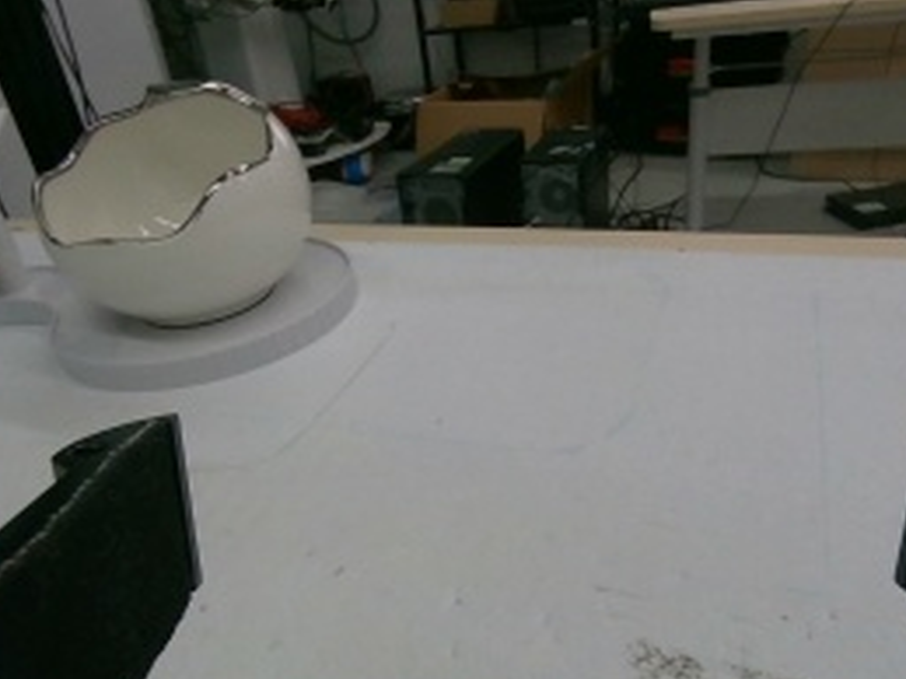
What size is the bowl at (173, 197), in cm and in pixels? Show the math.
Real size: about 13.1 cm
Edge pixels: (59, 271), (300, 150)
Size in pixels = sqrt((300 - 59)^2 + (271 - 150)^2) = 270 px
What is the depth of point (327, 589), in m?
0.244
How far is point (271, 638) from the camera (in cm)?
22.9
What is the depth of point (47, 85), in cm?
131.9
